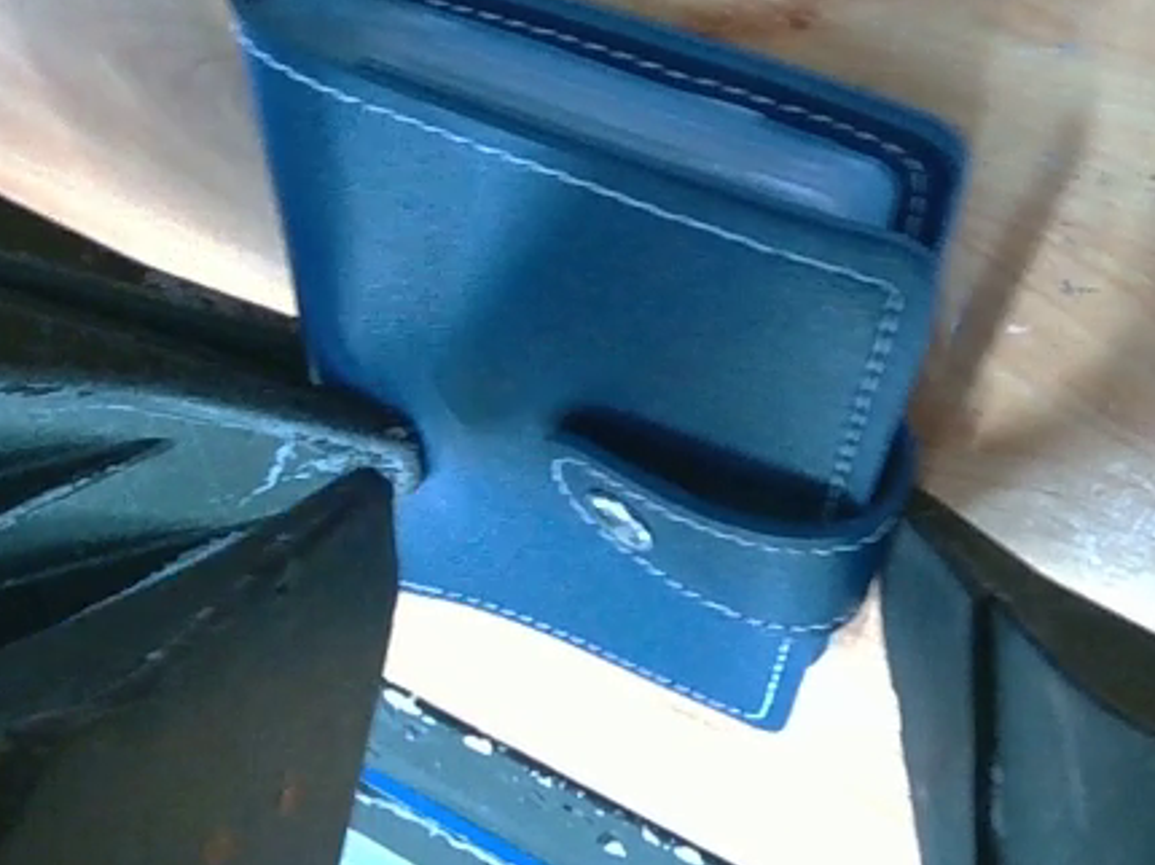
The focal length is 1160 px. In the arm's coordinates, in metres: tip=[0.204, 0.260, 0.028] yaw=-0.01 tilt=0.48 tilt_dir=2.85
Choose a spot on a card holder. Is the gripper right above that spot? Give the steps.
Card holder: at (619, 218)
Going straight down, the gripper lands at: (635, 498)
Offset right in the picture ≈ 0.004 m
Offset up in the picture ≈ 0.050 m
Picture right, in the arm's axes = (cos(yaw), sin(yaw)) = (cos(-0.01), sin(-0.01)) = (1.000, -0.010)
Picture up, in the arm's axes = (-sin(yaw), cos(yaw)) = (0.010, 1.000)
Move = offset right × picture right + offset up × picture up = 0.004 × (1.000, -0.010) + 0.050 × (0.010, 1.000) = (0.005, 0.050) m
Goal = tip + move = (0.204, 0.260) + (0.005, 0.050) = (0.209, 0.310) m
Distance to move = √(0.005² + 0.050²) = 0.050 m
Lined up (within 0.02 m)? 0.050 ≥ 0.02, so no
